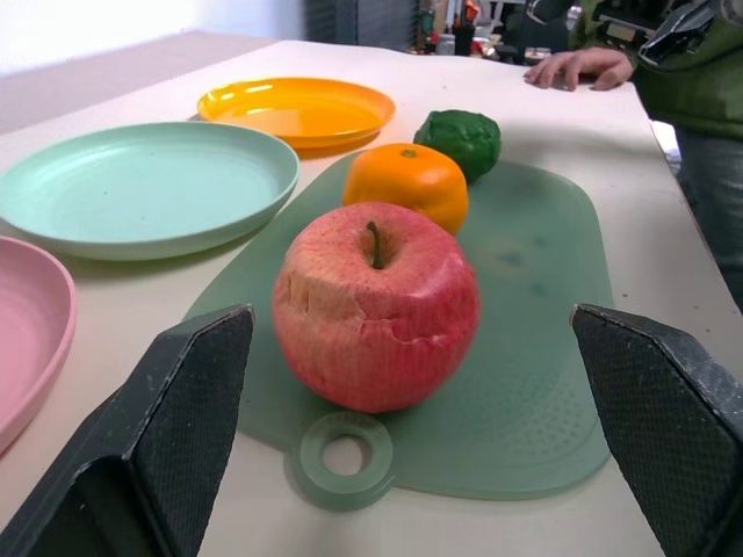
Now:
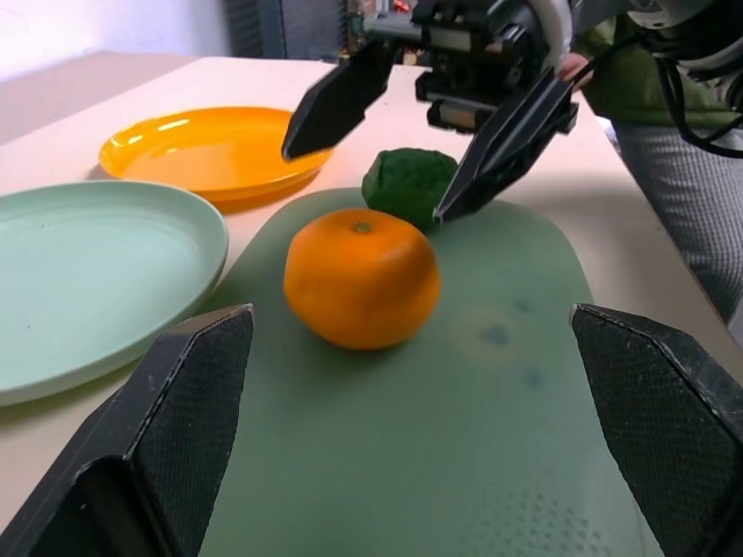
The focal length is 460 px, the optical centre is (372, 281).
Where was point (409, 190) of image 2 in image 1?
[453, 144]
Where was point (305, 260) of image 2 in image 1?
[362, 172]
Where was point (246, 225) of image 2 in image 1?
[312, 168]
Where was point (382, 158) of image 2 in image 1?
[433, 116]
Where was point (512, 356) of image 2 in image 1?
[522, 273]
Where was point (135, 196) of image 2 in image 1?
[226, 136]
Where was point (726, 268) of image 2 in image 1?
out of view
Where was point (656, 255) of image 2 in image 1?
[671, 220]
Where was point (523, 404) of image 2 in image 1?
[524, 303]
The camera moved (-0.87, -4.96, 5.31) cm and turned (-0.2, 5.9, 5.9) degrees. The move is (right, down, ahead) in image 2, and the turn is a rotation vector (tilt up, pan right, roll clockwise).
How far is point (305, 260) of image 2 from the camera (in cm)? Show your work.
In image 1: (362, 172)
Lens distortion: small
Corrected for the turn = (362, 172) rotated by (0.2, -5.9, -5.9) degrees = (303, 173)
Disparity in y = 173 − 260 = -87 px
Pixels from centre = 173 − 281 = -108 px
Depth = (focal length × move down − pixels from centre × move ahead) / disparity = (460 × (-4.96) − (-108) × 5.31) / (-87) = (-2281.6 − (-573.48)) / (-87) = -1708.12 / (-87) = 19.6 cm
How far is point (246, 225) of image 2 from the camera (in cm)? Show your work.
In image 1: (312, 168)
Lens distortion: small
Corrected for the turn = (312, 168) rotated by (0.2, -5.9, -5.9) degrees = (251, 173)
Disparity in y = 173 − 225 = -52 px
Pixels from centre = 173 − 281 = -108 px
Depth = (focal length × move down − pixels from centre × move ahead) / disparity = (460 × (-4.96) − (-108) × 5.31) / (-52) = (-2281.6 − (-573.48)) / (-52) = -1708.12 / (-52) = 32.8 cm
